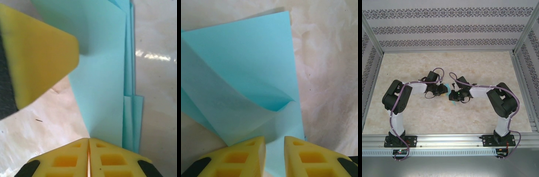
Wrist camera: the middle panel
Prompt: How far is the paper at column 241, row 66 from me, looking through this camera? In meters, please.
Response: about 0.071 meters

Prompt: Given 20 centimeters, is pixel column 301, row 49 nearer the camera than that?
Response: yep

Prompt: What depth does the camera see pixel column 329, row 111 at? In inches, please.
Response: about 5.6 inches

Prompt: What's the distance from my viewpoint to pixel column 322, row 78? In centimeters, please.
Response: about 12.1 centimeters

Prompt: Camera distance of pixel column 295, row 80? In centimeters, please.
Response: about 9.9 centimeters

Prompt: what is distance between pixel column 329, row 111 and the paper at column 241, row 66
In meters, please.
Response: about 0.108 meters

